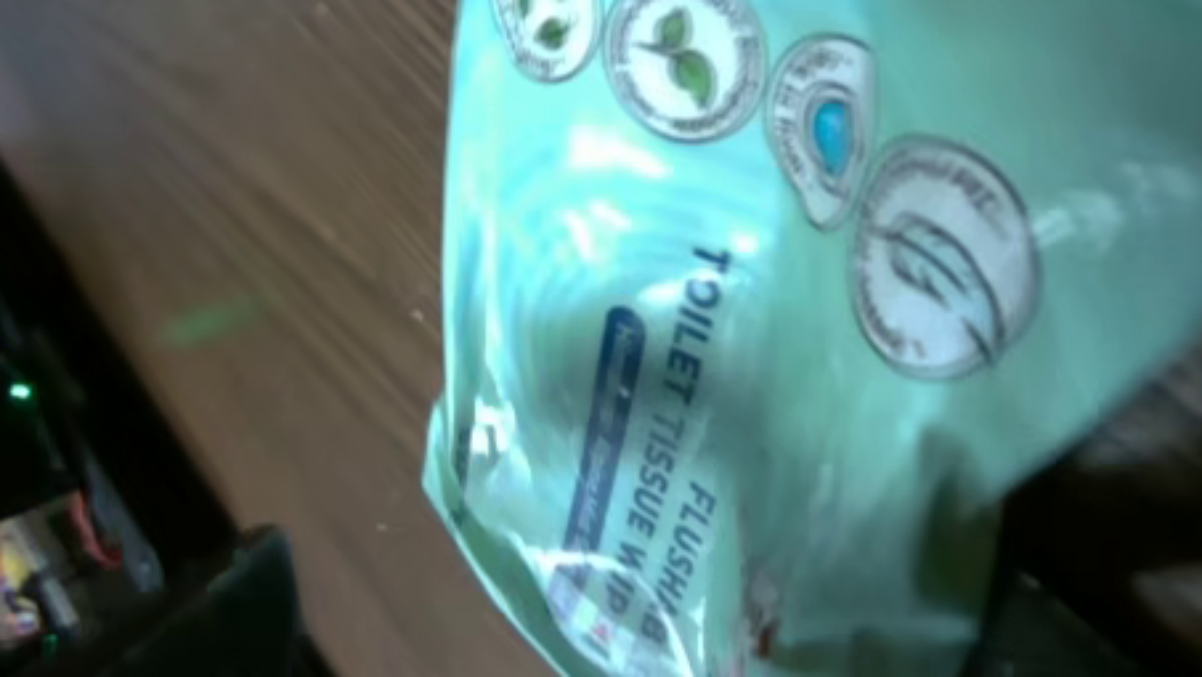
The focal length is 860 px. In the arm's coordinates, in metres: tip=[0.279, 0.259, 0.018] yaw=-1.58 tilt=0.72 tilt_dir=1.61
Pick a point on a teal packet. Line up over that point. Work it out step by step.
Teal packet: pixel (935, 54)
Going straight down, the gripper lands at: (696, 511)
Offset right in the picture ≈ 0.016 m
Offset up in the picture ≈ 0.056 m
Picture right, in the arm's axes = (cos(yaw), sin(yaw)) = (cos(-1.58), sin(-1.58)) = (-0.009, -1.000)
Picture up, in the arm's axes = (-sin(yaw), cos(yaw)) = (1.000, -0.009)
Move = offset right * picture right + offset up * picture up = 0.016 * (-0.009, -1.000) + 0.056 * (1.000, -0.009) = (0.056, -0.017) m
New position = tip + move = (0.279, 0.259) + (0.056, -0.017) = (0.335, 0.242) m
Distance to move = sqrt(0.056^2 + (-0.017)^2) = 0.059 m
Lined up to begin with (within 0.02 m)? 0.059 >= 0.02, so no
